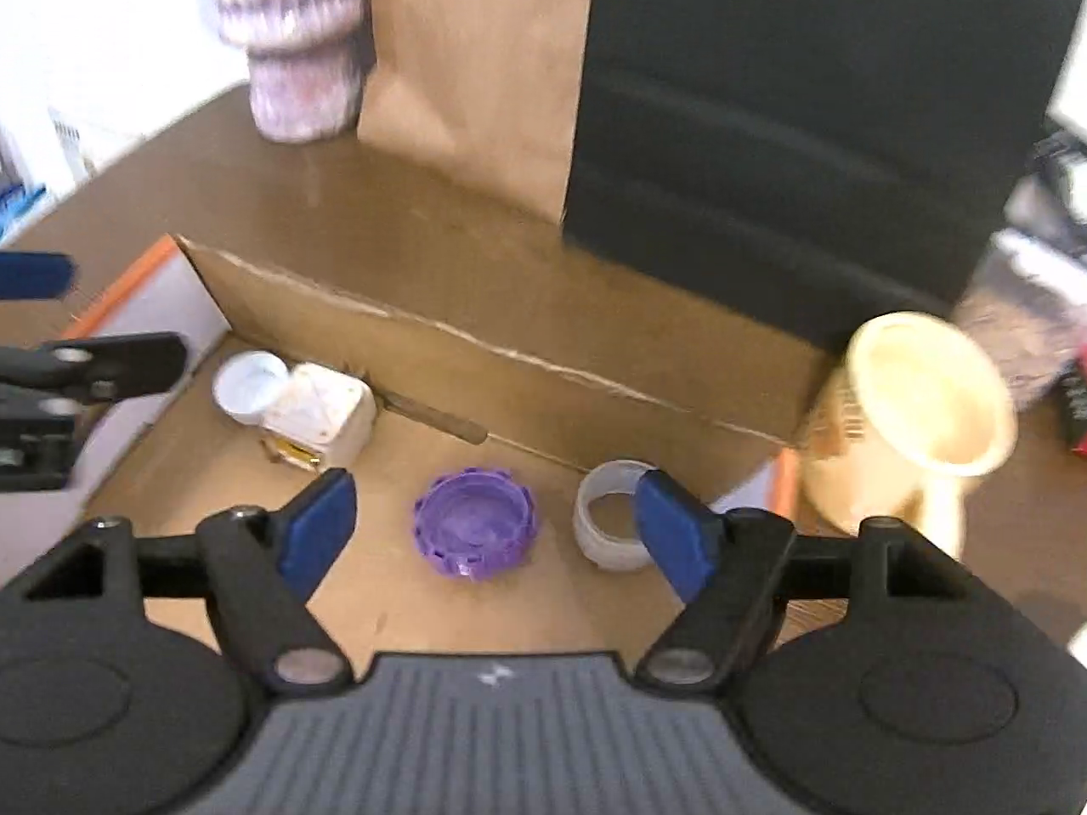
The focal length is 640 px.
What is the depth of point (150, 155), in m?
0.52
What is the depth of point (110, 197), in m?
0.48
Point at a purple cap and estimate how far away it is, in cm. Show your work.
Pixel: (475, 523)
Edge pixels: (414, 541), (534, 508)
Size in pixels = √((534 − 414)² + (541 − 508)²) = 124 px
Physical size ≈ 5.4 cm
Distance from the camera = focal length × physical size / size in pixels = 640 × 5.4 / 124 = 27.9 cm
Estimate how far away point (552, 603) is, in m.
0.26
